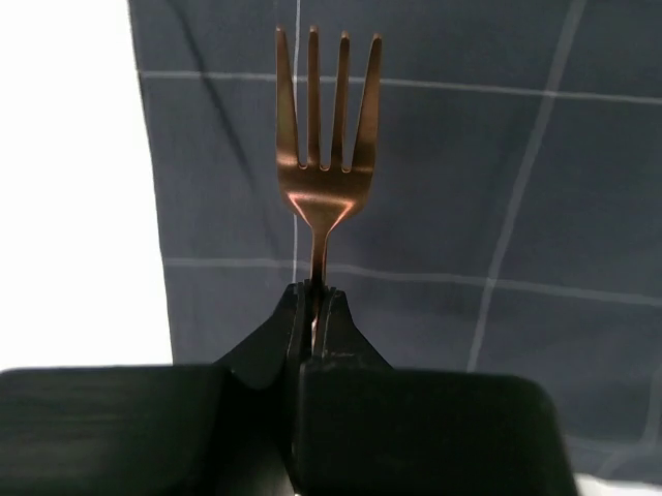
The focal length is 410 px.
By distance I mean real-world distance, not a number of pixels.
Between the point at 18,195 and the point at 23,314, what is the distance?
89 millimetres

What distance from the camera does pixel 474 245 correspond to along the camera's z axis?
18.9 centimetres

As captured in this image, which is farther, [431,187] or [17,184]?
[17,184]

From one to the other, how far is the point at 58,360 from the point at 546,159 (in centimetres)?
31.7

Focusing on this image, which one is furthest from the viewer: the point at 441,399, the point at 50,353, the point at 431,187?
the point at 50,353

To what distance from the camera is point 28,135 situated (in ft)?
0.641

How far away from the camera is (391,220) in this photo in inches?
7.41

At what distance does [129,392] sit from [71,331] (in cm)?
27.5

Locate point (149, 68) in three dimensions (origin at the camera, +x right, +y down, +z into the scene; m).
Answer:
(-0.076, -0.077, 0.169)

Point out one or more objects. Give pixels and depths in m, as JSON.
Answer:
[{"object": "copper fork", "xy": [326, 190], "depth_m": 0.125}]

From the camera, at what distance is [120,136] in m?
0.189

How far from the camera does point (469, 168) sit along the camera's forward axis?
0.173 meters

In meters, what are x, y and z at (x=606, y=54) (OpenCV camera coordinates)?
(0.100, -0.072, 0.146)

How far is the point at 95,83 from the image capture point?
17.8cm

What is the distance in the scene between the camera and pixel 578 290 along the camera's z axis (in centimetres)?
19.2

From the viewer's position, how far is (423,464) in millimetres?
29

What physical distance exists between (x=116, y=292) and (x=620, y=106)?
264mm

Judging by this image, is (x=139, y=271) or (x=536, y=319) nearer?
(x=536, y=319)
